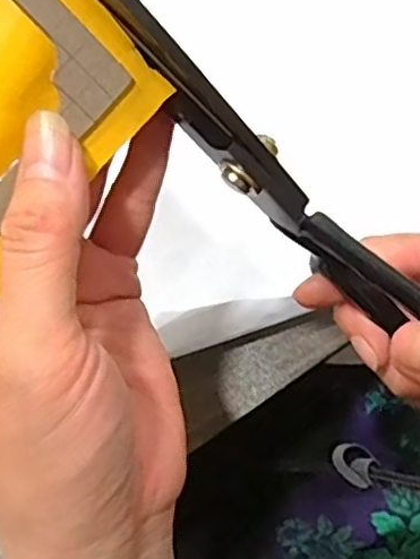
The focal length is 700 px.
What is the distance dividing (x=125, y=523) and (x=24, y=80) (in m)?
0.12

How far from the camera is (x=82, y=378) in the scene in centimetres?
17.5

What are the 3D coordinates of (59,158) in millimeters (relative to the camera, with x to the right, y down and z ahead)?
(-39, -31, 178)

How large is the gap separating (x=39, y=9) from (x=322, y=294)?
0.459 ft

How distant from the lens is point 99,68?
0.19 m

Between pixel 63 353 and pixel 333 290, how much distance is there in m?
0.12

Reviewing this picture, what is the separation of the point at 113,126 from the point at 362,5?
369 mm

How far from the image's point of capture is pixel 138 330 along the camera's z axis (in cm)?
22.6

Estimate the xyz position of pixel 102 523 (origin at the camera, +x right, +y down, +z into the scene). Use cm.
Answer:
(-2.9, 6.4, 19.1)

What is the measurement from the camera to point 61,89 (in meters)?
0.18

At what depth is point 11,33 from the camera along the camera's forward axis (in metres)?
0.18

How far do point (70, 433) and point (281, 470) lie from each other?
0.28m

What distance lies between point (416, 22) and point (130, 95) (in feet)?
1.23

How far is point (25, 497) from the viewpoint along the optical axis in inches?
7.13

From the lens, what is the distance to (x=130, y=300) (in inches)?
8.97

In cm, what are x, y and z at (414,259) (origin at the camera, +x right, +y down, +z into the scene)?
(7.5, -0.7, 25.8)

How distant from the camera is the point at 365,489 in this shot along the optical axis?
1.272ft

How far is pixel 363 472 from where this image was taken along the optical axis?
0.39m
